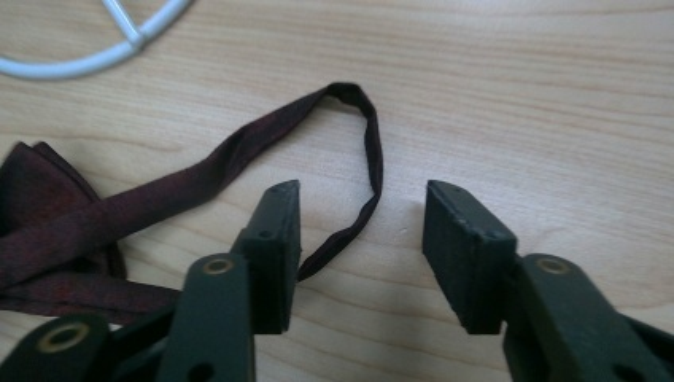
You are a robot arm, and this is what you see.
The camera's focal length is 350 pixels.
The camera is separated from the strap at (x=239, y=155) by 13 centimetres.
Pixel (x=361, y=355) lies at roughly 11 centimetres from the camera.
The camera is separated from pixel (x=58, y=231) by 12 centimetres.
The distance separating pixel (x=58, y=231) and the strap at (x=239, y=155) is roughly 7 centimetres.
